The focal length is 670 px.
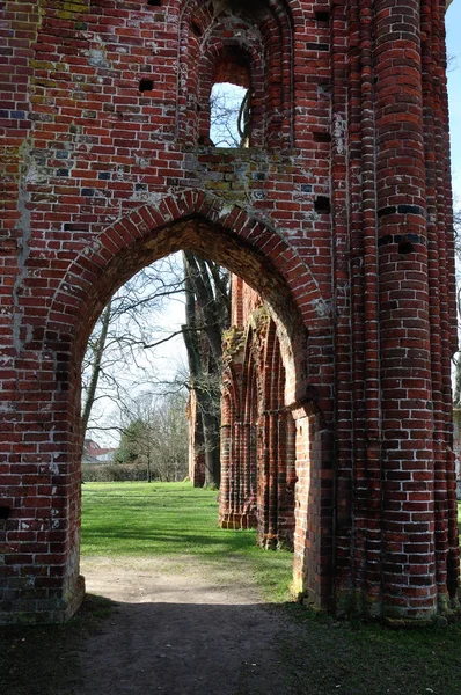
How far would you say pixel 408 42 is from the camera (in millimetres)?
6359

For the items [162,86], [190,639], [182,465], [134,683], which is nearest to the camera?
[134,683]

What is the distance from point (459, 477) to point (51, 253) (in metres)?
17.9

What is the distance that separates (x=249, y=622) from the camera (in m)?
6.21

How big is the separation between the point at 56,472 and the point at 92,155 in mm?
3000

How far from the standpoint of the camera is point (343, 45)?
6750 mm

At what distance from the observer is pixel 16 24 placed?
6484 millimetres

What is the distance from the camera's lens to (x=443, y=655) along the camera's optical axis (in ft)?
16.7

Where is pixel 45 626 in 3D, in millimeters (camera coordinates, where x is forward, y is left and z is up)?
(5668, 1574, -2373)

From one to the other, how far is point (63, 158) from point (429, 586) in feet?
16.9

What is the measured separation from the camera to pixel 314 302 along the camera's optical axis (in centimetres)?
648

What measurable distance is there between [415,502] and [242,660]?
1979 mm

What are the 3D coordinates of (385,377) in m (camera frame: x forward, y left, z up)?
(6.01, -1.40, -0.27)

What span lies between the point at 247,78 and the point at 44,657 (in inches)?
255

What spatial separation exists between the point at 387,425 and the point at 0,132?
4.55 meters

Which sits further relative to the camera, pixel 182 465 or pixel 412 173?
pixel 182 465

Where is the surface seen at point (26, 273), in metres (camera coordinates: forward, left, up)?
(6.19, 1.90, 0.68)

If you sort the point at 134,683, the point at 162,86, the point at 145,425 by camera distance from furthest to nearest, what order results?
the point at 145,425 > the point at 162,86 > the point at 134,683

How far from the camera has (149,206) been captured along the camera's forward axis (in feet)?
20.9

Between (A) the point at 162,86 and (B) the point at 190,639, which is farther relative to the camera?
(A) the point at 162,86

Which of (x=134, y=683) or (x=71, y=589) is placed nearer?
(x=134, y=683)

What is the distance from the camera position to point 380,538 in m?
5.85

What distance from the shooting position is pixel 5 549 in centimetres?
575
